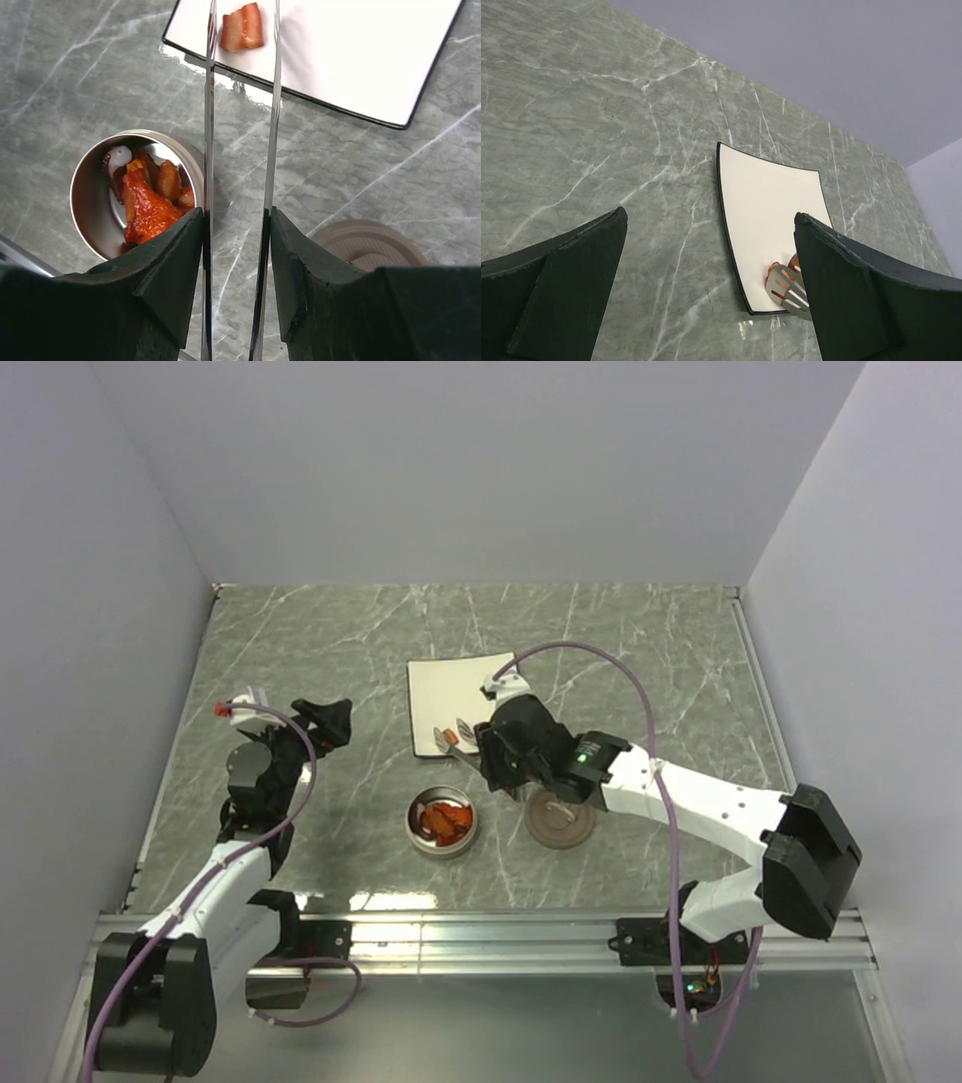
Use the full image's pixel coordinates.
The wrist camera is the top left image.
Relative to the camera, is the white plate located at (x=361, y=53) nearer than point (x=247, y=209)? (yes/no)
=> yes
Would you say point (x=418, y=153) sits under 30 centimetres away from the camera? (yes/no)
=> yes
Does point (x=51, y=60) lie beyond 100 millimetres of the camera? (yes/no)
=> yes
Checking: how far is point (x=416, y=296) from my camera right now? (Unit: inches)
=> about 1.2 inches
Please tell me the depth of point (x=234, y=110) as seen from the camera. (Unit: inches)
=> about 10.5 inches
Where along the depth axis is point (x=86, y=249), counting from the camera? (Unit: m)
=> about 0.306 metres
